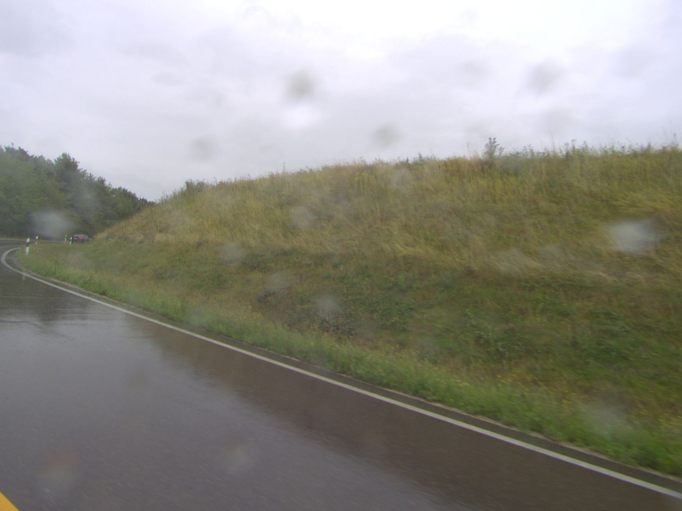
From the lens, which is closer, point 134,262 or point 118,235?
point 134,262

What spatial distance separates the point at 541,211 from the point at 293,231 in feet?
27.2

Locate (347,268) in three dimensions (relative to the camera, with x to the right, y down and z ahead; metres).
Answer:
(0.17, 0.37, 12.64)

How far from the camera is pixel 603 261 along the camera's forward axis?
10.2 meters

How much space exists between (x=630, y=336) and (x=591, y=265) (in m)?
2.47

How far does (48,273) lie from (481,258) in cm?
1450

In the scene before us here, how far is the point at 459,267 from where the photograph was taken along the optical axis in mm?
11097

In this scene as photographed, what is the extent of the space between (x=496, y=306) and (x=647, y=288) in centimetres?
293

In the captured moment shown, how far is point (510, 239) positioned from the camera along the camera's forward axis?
1185cm

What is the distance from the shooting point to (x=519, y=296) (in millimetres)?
9735

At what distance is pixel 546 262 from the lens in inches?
418

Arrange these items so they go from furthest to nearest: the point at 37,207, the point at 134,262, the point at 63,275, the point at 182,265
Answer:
the point at 37,207, the point at 134,262, the point at 182,265, the point at 63,275

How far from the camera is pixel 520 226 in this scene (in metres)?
12.2

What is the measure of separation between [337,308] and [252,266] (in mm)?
4593

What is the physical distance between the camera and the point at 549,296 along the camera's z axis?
9580 mm

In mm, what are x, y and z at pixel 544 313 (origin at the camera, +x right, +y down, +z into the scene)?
(4255, 1177, 9082)

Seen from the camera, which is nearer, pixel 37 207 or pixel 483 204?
pixel 483 204

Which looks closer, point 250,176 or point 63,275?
point 63,275

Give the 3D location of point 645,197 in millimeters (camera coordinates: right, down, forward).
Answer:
(8108, -1472, 11787)

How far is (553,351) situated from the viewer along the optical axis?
8.22 meters

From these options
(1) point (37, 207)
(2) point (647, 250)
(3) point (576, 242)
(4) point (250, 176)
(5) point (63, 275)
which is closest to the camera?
(2) point (647, 250)

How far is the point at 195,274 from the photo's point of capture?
15222mm

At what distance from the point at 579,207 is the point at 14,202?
66.5 meters
